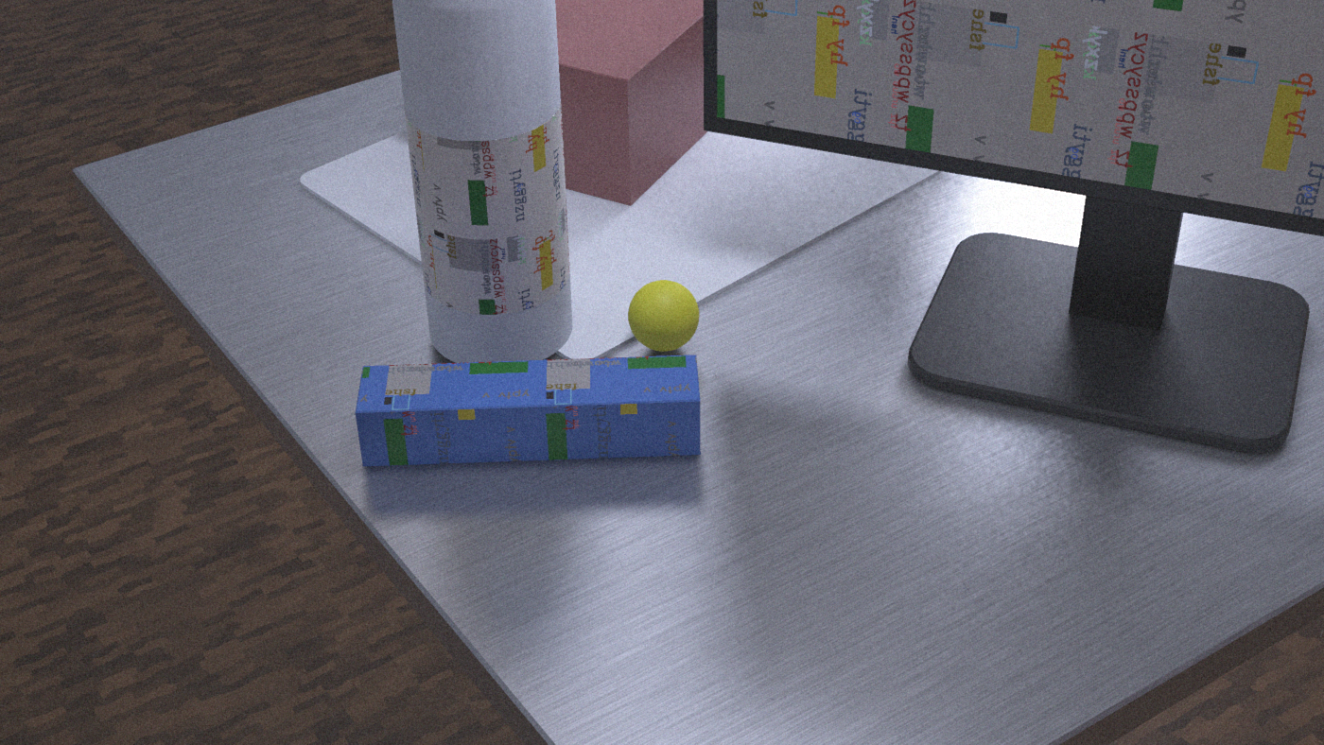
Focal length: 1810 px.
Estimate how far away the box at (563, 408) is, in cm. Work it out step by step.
Actual size ≈ 18.8 cm
Edge pixels: (355, 416), (700, 404)
Size in the image = √((700 − 355)² + (416 − 404)²) = 345 px
Distance from the camera = focal length × actual size ÷ size in the image = 1810 × 18.8 ÷ 345 = 98.6 cm
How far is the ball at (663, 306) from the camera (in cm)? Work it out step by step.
Actual size ≈ 4.2 cm
Edge pixels: (663, 280), (663, 351)
Size in the image = 351 − 280 = 71 px
Distance from the camera = focal length × actual size ÷ size in the image = 1810 × 4.2 ÷ 71 = 107.1 cm
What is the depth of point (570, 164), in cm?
122.9
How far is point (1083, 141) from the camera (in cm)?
102.2
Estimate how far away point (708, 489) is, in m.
0.99
